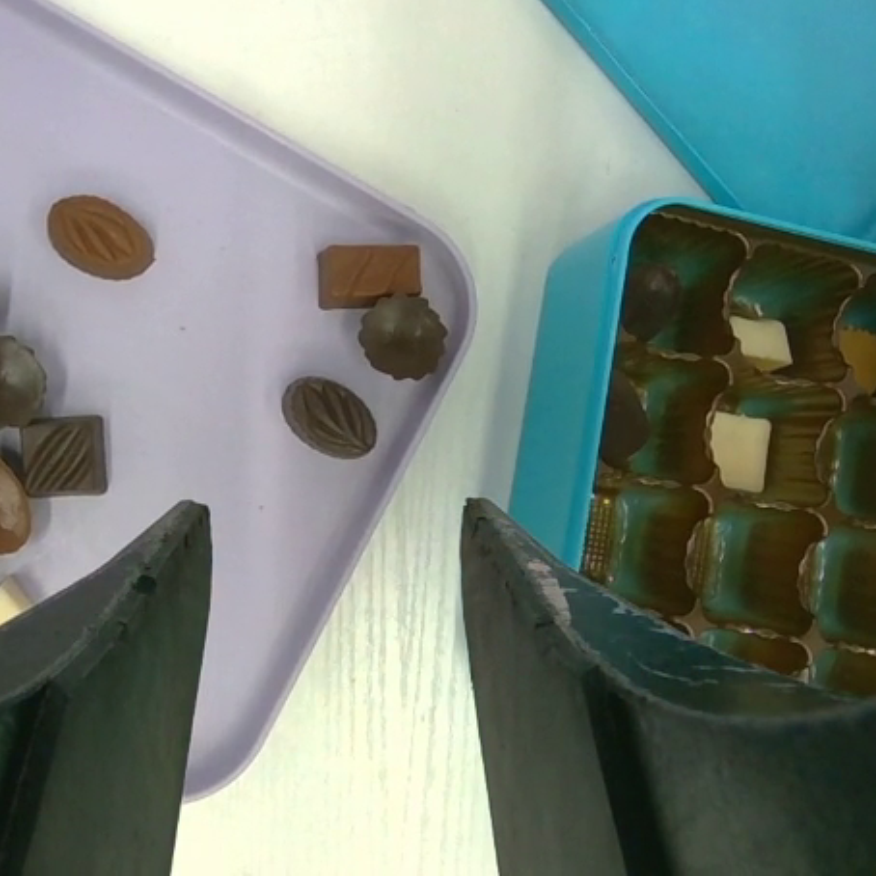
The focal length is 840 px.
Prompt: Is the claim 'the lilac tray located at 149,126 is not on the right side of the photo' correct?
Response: yes

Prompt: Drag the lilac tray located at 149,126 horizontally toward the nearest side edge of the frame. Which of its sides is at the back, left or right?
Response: right

